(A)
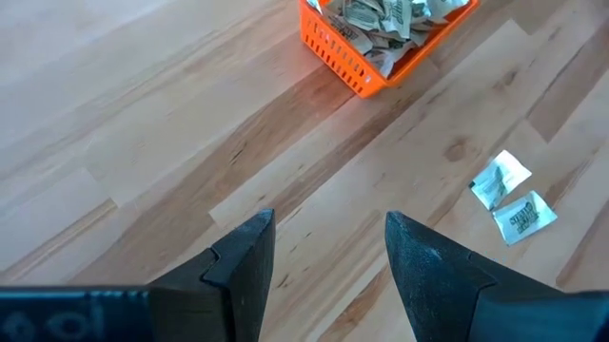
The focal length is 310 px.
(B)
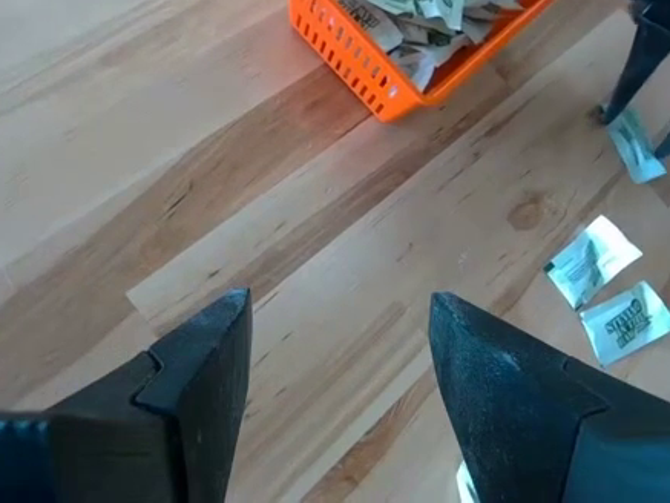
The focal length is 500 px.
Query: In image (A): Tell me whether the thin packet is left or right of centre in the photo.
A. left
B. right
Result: B
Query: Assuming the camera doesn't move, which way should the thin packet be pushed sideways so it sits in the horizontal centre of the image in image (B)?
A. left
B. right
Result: A
